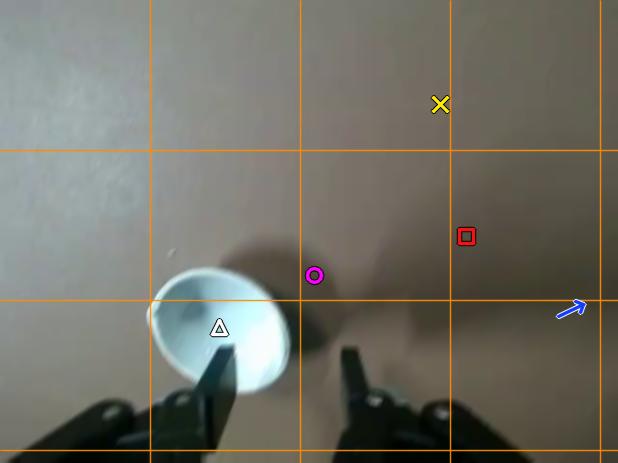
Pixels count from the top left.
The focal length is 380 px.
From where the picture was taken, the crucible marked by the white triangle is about 18 cm away.
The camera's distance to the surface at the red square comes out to 15 cm.
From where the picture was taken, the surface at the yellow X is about 13 cm away.
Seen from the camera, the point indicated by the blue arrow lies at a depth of 15 cm.
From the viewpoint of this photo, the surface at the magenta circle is 17 cm away.
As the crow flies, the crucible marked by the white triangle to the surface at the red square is 12 cm.
